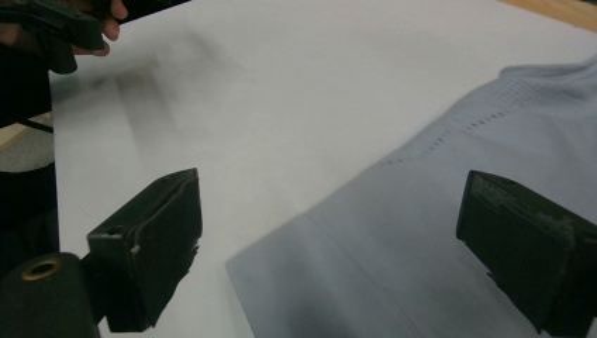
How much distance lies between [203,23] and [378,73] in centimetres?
26.6

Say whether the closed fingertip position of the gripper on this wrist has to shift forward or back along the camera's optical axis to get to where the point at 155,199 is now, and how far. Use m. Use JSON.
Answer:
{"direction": "back", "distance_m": 0.038}

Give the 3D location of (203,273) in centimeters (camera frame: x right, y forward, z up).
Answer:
(-6.1, 19.6, -6.8)

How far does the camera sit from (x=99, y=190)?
0.25 m

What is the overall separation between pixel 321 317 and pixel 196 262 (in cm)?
9.0

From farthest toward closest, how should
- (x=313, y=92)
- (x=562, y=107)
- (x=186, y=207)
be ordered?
(x=313, y=92)
(x=562, y=107)
(x=186, y=207)

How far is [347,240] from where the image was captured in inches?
7.11

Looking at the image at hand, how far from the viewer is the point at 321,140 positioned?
25.7cm

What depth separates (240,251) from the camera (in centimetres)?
20.2

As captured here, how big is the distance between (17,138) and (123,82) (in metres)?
1.79

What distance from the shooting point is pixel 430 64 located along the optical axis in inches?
11.94

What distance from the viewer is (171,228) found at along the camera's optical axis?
0.249 ft

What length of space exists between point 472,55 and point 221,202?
0.28 meters

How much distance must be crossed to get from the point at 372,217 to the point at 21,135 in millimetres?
2084

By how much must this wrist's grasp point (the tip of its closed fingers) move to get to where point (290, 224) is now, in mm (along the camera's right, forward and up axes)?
(-13, 83, -29)

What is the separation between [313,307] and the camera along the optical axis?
16.5cm

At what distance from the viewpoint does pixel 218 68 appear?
0.35 m

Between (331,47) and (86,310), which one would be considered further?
(331,47)

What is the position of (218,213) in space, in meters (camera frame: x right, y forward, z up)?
(-0.058, 0.224, -0.033)

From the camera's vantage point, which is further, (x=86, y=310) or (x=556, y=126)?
(x=556, y=126)

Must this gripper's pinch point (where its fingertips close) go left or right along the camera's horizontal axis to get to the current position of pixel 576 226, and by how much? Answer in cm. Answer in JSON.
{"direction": "right", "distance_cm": 4.7}

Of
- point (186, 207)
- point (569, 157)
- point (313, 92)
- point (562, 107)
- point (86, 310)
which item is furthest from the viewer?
point (313, 92)

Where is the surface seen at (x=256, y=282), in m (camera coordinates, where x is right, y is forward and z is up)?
(-0.024, 0.182, -0.068)

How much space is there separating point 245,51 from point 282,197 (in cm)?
21.8

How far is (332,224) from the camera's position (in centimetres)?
18.8

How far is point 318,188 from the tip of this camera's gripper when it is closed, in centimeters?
11.4
